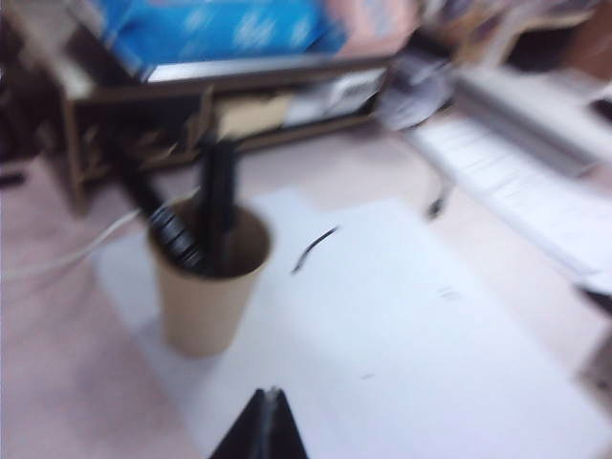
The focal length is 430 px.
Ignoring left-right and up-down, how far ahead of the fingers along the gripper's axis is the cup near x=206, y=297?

13.3 cm along the approach axis.

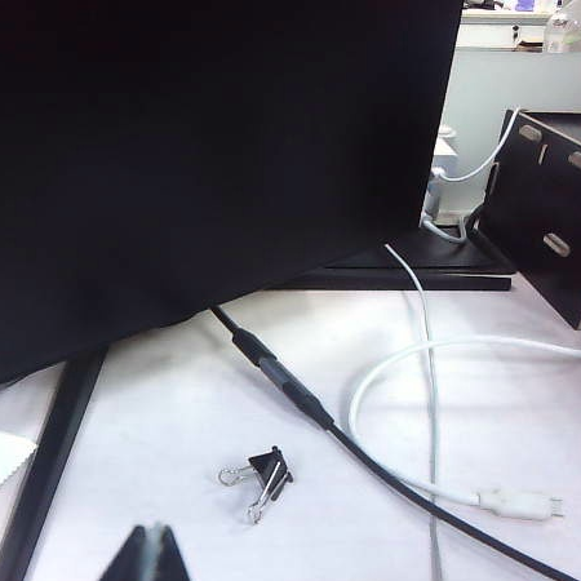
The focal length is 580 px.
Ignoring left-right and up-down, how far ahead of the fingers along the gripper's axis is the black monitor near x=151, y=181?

23.4 cm along the approach axis.

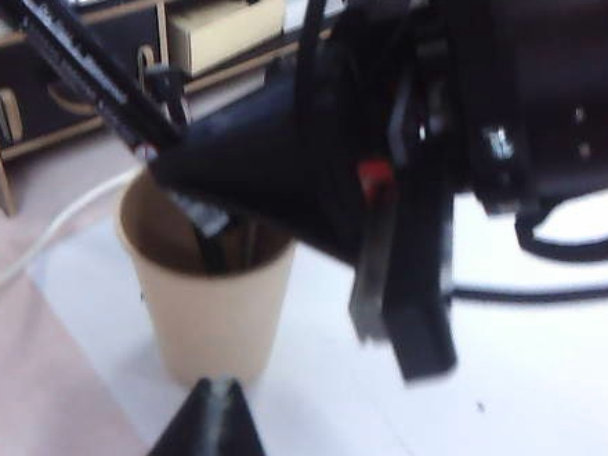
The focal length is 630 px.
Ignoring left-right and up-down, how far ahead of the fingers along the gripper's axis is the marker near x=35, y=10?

12.0 cm along the approach axis.

